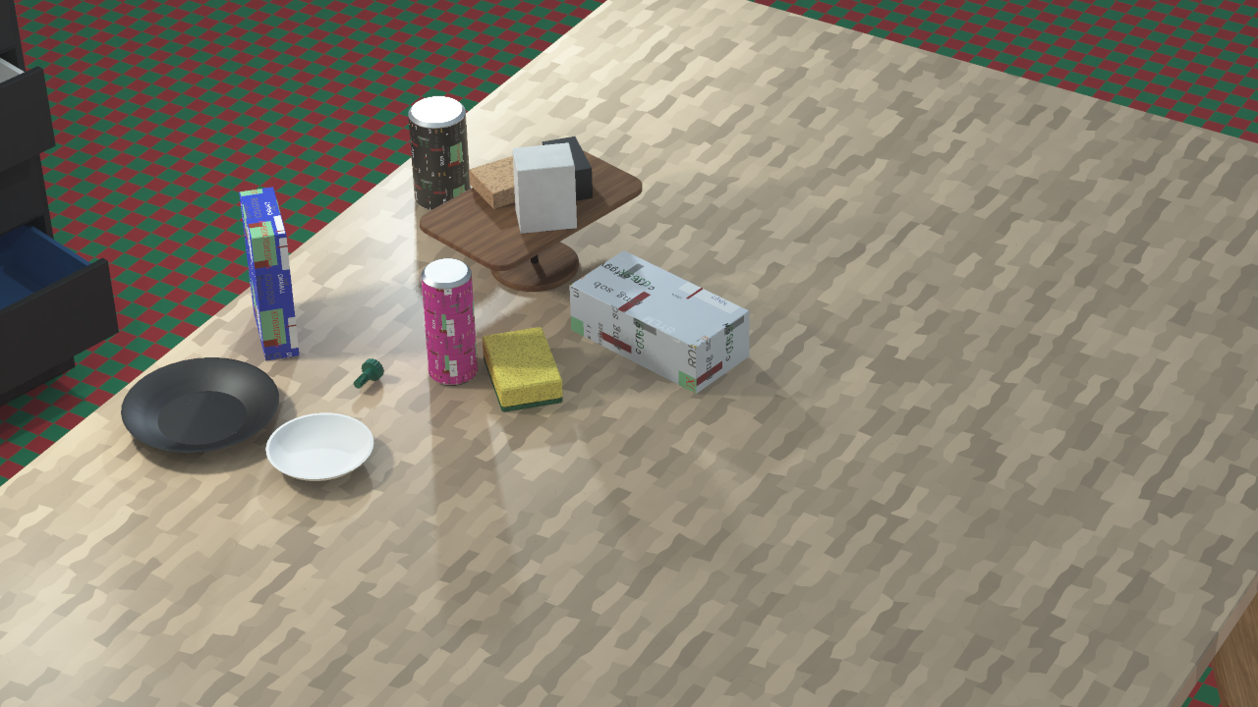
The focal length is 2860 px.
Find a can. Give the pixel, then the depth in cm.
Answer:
(449, 321), 300.0 cm

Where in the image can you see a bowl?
(319, 446)

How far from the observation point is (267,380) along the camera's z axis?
3.03 m

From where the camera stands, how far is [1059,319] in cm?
313.0

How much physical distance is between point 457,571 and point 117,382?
178.8 cm

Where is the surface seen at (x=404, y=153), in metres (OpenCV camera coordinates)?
(-0.393, -0.350, 4.997)

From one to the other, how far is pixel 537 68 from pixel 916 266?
63.1cm

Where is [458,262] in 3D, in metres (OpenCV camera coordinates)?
(-0.179, -0.096, 3.005)

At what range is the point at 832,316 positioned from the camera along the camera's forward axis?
314.3cm

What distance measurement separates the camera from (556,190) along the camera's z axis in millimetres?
3102

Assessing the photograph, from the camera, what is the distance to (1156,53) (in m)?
5.22

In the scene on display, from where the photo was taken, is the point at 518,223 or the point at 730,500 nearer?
the point at 730,500

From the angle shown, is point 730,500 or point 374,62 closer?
point 730,500

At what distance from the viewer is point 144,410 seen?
3012 mm

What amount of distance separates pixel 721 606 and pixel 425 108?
0.81m

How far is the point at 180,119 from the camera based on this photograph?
5.11m

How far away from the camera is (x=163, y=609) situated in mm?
2772

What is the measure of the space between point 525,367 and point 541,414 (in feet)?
0.18

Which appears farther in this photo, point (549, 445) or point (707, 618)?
point (549, 445)
